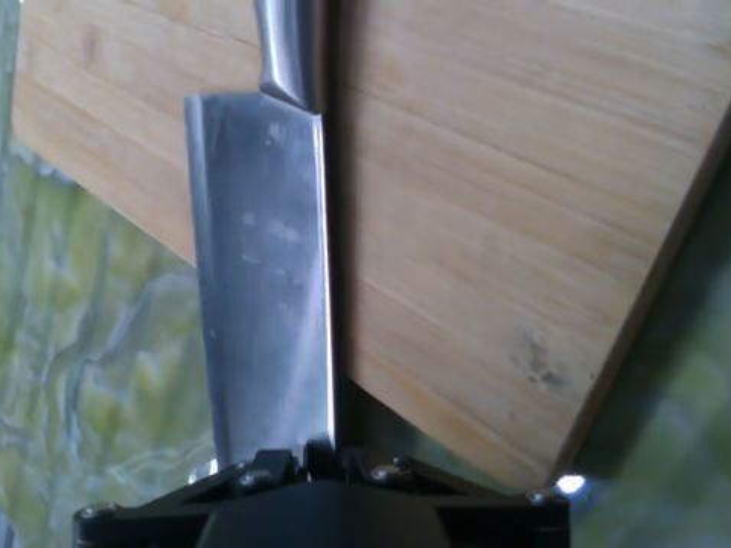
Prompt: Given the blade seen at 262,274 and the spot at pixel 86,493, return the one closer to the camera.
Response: The blade seen at 262,274.

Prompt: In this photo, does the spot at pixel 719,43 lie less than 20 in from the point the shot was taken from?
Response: Yep.

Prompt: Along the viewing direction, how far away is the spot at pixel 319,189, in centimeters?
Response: ~22.2 cm.

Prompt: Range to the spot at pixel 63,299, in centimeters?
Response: ~40.4 cm.

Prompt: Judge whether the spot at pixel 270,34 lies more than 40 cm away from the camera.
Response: Nope.

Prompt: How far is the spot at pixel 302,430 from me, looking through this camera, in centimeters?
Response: ~23.5 cm.

